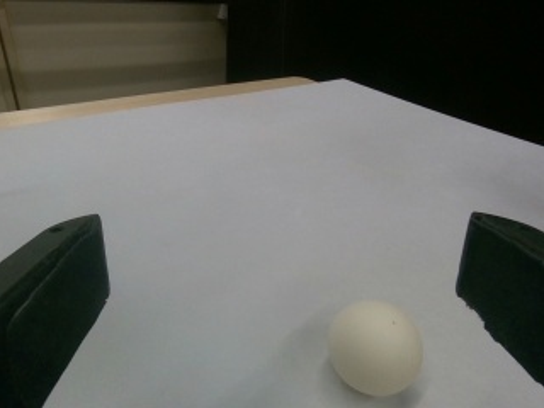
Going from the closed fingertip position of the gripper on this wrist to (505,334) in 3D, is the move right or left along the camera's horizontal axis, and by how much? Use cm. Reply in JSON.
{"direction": "right", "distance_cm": 4.4}

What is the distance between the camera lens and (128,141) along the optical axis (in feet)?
1.13

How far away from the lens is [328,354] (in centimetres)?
16.8

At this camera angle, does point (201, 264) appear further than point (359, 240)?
No

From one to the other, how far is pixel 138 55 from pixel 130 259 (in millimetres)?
1505

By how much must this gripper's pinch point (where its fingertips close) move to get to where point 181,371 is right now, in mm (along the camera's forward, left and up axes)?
(50, 42, -68)

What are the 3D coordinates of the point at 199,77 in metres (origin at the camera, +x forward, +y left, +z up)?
(1.729, 0.345, 0.601)

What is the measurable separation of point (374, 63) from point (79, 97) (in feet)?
3.64

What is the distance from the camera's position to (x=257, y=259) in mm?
235

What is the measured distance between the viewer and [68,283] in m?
0.07

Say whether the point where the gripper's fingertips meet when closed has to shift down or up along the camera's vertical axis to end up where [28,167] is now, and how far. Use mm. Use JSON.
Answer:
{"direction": "up", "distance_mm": 37}

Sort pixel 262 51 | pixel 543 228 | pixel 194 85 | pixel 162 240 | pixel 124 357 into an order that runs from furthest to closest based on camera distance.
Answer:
pixel 194 85, pixel 262 51, pixel 543 228, pixel 162 240, pixel 124 357

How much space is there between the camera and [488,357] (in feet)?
0.66

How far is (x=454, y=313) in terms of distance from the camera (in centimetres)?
22.2

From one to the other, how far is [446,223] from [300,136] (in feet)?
0.59

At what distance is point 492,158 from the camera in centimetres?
43.7

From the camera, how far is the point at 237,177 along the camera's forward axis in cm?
31.8

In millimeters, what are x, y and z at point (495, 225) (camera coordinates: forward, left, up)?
(78, -45, -4)

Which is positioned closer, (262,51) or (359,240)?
(359,240)

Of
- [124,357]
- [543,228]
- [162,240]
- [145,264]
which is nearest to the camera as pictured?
[124,357]

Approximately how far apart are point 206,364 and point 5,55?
4.800ft

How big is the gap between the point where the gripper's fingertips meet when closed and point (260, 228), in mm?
150

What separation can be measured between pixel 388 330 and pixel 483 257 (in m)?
0.09

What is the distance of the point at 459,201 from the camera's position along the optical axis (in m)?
0.34

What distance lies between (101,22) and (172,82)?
1.257 ft

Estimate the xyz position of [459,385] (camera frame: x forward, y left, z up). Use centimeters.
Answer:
(18.3, -9.0, -8.7)

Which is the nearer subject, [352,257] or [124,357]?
[124,357]
